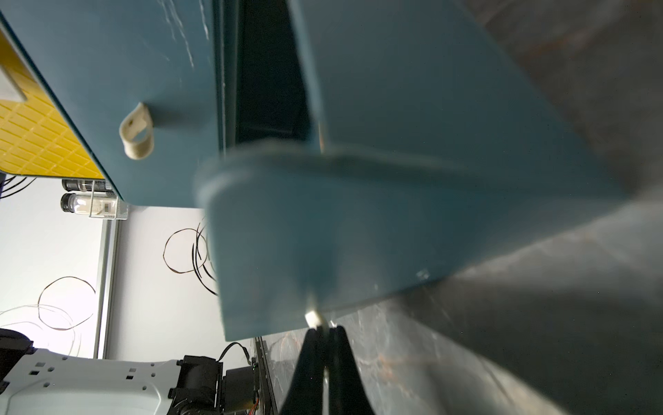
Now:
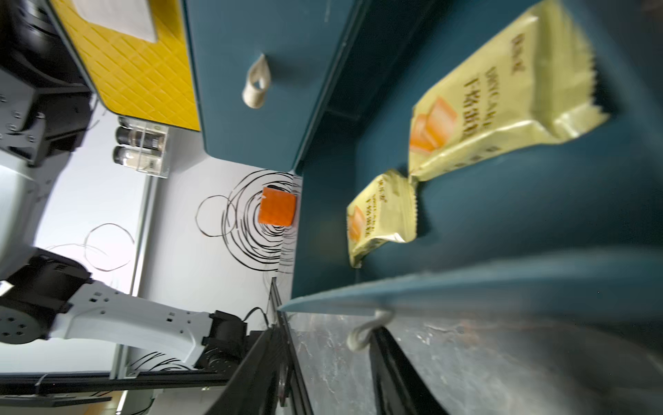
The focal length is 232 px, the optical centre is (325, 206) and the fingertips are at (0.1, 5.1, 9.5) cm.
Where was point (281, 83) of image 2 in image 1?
[171, 127]
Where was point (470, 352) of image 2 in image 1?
[388, 389]
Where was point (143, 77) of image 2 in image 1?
[31, 135]
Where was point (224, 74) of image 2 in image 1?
[103, 126]
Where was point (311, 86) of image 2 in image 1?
[208, 125]
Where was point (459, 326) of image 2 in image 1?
[378, 360]
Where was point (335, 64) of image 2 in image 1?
[222, 103]
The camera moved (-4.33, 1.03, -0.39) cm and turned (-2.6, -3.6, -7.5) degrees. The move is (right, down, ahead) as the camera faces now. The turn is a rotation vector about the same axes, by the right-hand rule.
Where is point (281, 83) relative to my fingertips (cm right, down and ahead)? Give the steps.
Match in image 1: (171, 127)
Lens distortion: small
With the camera's turn undone = (171, 127) rotated by (2.6, 3.6, 7.5) degrees = (200, 100)
Shift in x = 200 - 281 = -81 px
Pixels from centre = 200 - 325 = -125 px
Depth = (focal length · move right - pixels from centre · move ahead) / shift = (232 · (-4.33) - (-125) · (-0.39)) / (-81) = (-1004.56 - 48.75) / (-81) = -1053.31 / (-81) = 13.0 cm
Right of the camera ≈ -2.4 cm
Down from the camera ≈ -6.4 cm
From the fingertips = (right, down, depth) - fingertips = (-2.4, -6.4, 13.0) - (0.1, 5.1, 9.5) = (-2.5, -11.5, 3.5) cm
Would closing now pinch that exact spot? no
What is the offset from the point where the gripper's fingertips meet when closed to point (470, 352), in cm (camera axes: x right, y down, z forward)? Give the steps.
Match in image 1: (388, 389)
Lens distortion: small
With the camera's turn undone = (388, 389) rotated by (2.6, 3.6, 7.5) degrees = (378, 383)
Shift in x = 378 - 470 = -92 px
Pixels from centre = 378 - 325 = 53 px
Depth = (focal length · move right - pixels from centre · move ahead) / shift = (232 · (-4.33) - 53 · (-0.39)) / (-92) = (-1004.56 - (-20.67)) / (-92) = -983.89 / (-92) = 10.7 cm
Right of the camera ≈ 6.8 cm
Down from the camera ≈ 6.3 cm
From the fingertips = (right, down, depth) - fingertips = (6.8, 6.3, 10.7) - (0.1, 5.1, 9.5) = (6.7, 1.2, 1.2) cm
Would closing now pinch that exact spot? no
